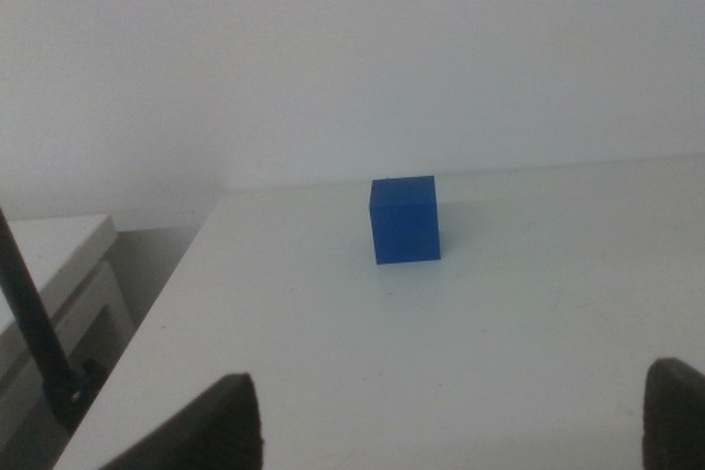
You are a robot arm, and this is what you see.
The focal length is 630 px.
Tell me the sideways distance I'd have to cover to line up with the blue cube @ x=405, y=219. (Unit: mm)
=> Approximately 27 millimetres to the left.
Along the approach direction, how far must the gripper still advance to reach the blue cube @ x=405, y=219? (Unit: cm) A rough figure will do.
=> Still 35 centimetres.
